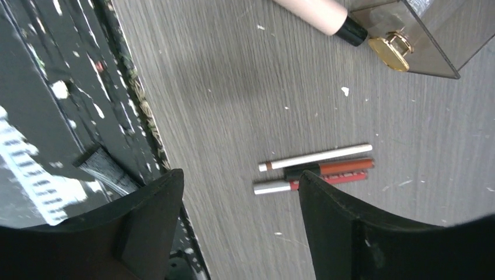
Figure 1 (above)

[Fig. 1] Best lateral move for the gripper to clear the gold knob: left.
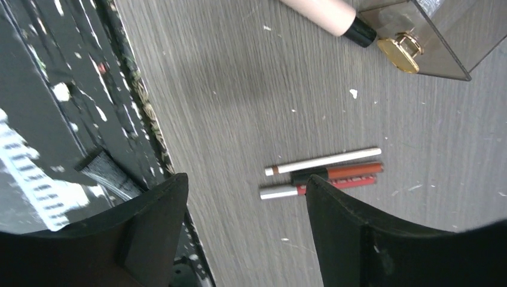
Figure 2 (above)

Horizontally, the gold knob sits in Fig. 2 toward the right.
